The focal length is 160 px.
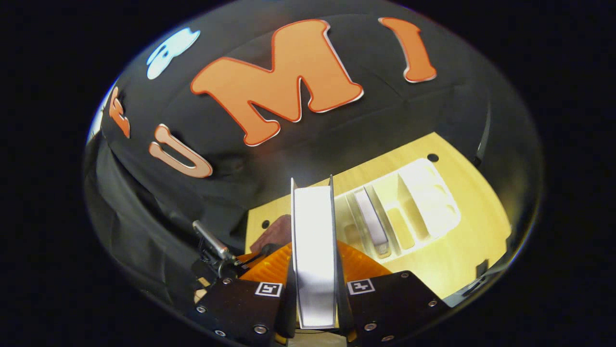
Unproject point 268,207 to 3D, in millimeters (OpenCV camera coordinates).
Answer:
(-218, 181, 806)

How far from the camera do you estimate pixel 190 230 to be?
73.0 centimetres

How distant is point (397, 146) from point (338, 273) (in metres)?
0.69

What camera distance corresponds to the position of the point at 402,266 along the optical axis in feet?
1.12

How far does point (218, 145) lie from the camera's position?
43.0 cm

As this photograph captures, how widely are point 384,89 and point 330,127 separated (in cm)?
22.6

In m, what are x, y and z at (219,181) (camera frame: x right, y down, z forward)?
(-0.393, 0.019, 0.601)

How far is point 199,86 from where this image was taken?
246 mm

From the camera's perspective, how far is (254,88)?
299 millimetres

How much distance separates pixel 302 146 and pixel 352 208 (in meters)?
0.28

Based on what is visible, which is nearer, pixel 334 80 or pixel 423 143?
pixel 334 80

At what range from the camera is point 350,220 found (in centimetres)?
51.7

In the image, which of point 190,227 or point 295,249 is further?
point 190,227

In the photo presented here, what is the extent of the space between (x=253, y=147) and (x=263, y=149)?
33 mm

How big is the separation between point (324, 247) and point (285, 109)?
14.97 inches

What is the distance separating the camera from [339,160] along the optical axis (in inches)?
24.36

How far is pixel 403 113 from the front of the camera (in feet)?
1.43

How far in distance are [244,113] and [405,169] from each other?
1.557ft

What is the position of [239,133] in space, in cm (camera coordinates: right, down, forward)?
(-20.3, -14.8, 40.9)

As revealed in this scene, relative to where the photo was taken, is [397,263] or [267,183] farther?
[267,183]

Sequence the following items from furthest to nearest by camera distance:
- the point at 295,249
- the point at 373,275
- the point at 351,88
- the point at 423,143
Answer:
the point at 423,143, the point at 351,88, the point at 295,249, the point at 373,275

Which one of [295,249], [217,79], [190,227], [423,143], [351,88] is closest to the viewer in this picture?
[295,249]

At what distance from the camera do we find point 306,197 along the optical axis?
112 mm
